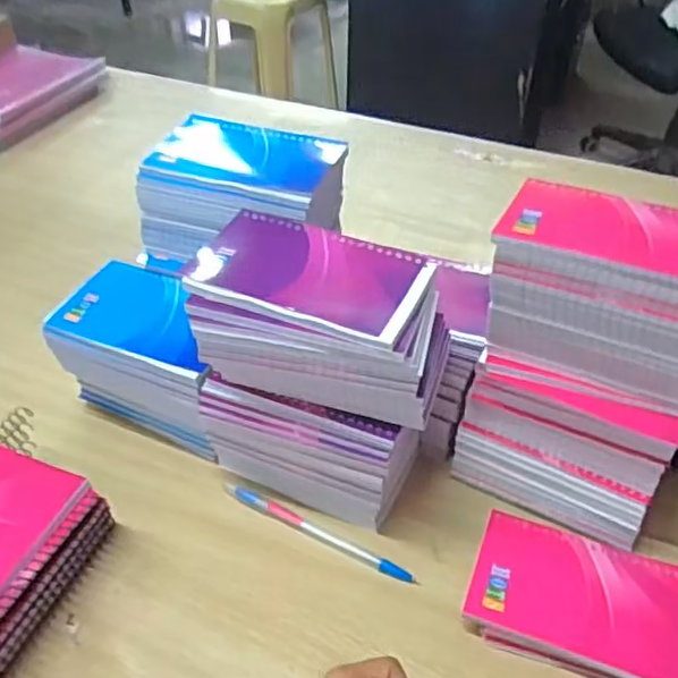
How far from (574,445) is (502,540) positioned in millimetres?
79

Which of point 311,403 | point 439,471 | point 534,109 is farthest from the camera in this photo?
point 534,109

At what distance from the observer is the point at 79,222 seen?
83.9cm

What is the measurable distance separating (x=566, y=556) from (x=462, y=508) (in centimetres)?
8.2

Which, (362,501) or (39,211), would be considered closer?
(362,501)

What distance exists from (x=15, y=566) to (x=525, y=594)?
0.309 metres

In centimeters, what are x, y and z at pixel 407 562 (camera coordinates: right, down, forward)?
(4.6, 15.1, 48.0)

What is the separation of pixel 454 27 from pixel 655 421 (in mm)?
2187

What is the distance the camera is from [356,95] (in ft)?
8.758

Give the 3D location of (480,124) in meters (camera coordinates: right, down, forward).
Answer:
(0.491, -0.747, 2.480)

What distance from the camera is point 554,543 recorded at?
0.467 metres

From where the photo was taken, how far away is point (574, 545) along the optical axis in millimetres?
465

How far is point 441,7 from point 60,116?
169.6cm

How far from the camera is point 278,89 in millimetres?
2569

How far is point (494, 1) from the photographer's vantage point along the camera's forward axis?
222.5 cm

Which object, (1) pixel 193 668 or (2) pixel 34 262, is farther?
(2) pixel 34 262

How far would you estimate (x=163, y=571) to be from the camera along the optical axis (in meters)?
0.470

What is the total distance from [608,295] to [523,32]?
2.101 m

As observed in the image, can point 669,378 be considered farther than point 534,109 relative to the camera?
No

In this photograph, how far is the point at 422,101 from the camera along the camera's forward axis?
2541mm

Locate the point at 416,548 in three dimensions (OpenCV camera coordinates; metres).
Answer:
(0.053, 0.144, 0.490)

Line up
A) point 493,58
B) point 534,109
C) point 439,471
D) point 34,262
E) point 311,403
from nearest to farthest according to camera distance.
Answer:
point 311,403 → point 439,471 → point 34,262 → point 493,58 → point 534,109

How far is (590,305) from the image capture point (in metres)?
0.409
